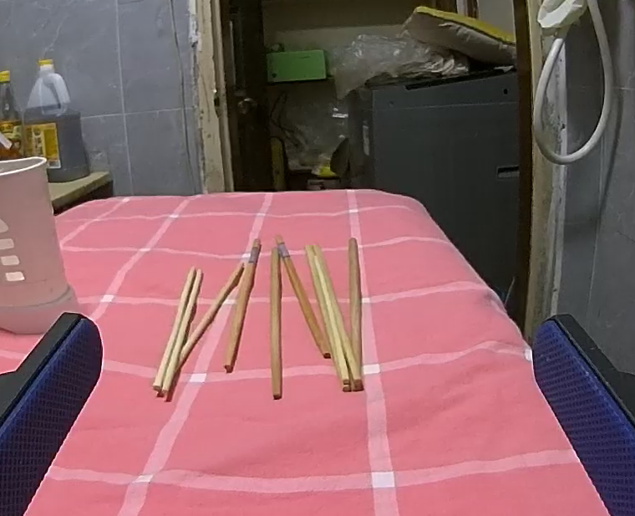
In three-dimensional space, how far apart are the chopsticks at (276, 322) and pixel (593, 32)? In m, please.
~0.915 m
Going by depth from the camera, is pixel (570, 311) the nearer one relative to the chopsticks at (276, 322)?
No
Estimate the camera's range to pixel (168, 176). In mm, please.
1036 mm from the camera.
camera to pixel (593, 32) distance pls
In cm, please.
Estimated at 86.3 cm.
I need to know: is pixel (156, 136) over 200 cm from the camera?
No
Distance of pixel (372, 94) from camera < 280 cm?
Yes
